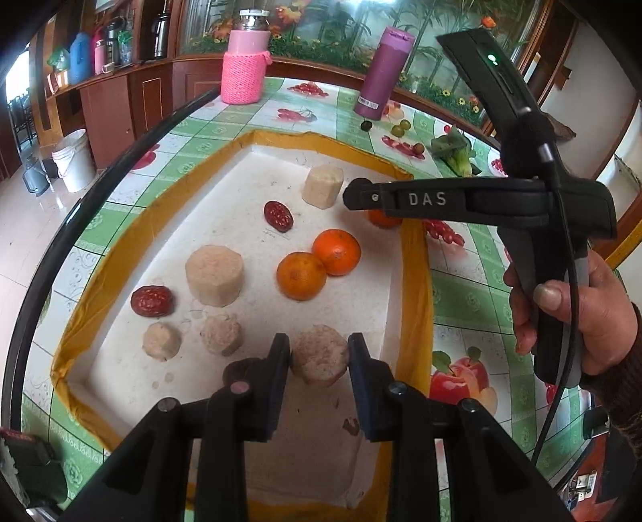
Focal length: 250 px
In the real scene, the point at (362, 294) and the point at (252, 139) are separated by 0.206 meters, point to point.
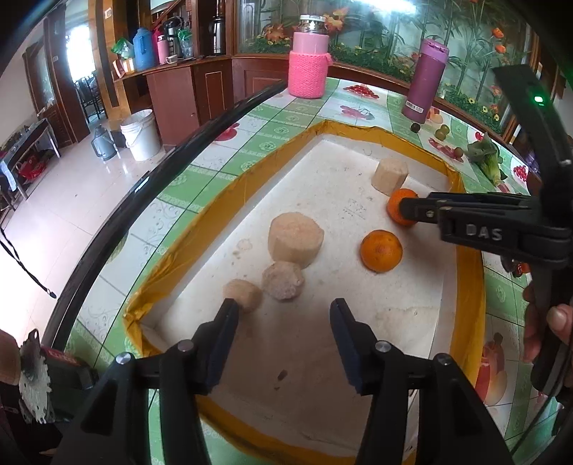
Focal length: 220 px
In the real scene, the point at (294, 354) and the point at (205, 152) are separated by 0.237 meters, point to point.
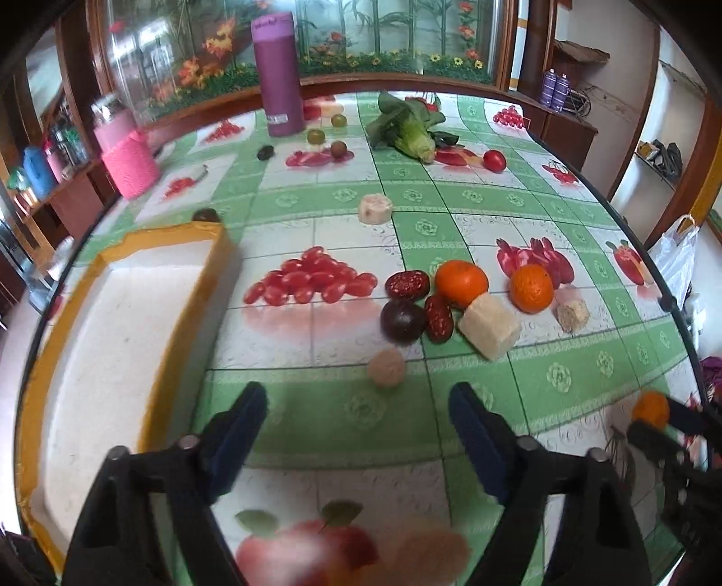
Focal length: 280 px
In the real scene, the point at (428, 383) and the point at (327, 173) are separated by 0.249 meters, point to point.
